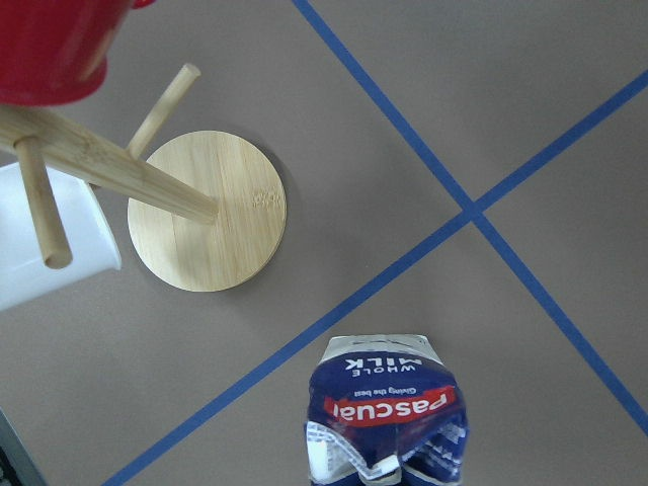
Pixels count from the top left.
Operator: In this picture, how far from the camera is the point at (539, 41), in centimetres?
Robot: 36 centimetres.
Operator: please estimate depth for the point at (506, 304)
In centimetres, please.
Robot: The camera is 35 centimetres from the point at (506, 304).
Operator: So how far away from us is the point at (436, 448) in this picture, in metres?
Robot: Roughly 0.16 metres.
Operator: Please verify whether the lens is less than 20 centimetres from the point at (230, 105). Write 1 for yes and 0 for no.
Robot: 0
